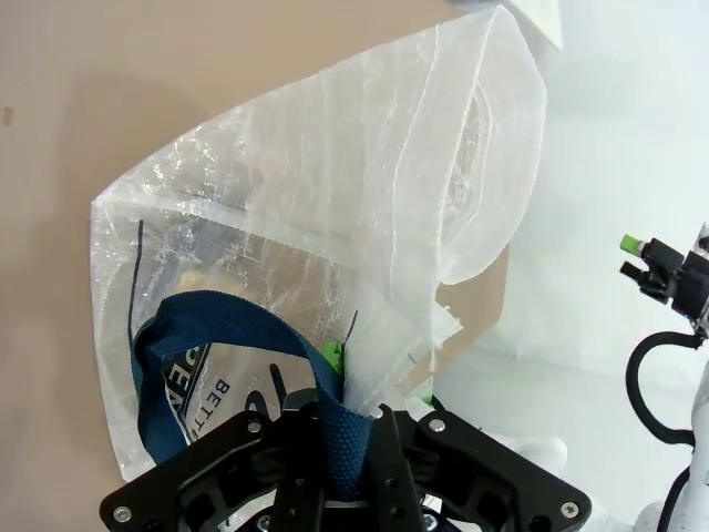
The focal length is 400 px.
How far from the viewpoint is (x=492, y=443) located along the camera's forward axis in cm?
9.4

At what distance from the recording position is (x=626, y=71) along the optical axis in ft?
2.413

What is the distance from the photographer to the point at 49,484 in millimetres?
218

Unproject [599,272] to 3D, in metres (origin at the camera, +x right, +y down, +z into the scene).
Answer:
(0.640, 0.001, 0.913)

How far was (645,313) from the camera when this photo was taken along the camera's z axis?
816mm

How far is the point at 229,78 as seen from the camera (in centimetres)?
29.0

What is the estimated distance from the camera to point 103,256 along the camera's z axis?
22.9 cm

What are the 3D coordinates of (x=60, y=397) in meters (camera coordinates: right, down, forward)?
(-0.215, 0.092, 0.228)

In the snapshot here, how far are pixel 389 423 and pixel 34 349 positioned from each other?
25.4cm

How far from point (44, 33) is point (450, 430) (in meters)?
0.315

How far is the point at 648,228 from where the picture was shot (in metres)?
0.801

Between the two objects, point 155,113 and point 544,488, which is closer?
point 544,488

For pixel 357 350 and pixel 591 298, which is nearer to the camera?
pixel 357 350

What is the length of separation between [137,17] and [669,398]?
3.956ft

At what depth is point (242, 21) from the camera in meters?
0.283

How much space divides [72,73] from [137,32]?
5.8cm

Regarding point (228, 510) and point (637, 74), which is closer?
point (228, 510)

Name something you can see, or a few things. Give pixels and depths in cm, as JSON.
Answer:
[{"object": "navy handle", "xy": [345, 444], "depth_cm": 9.1}]
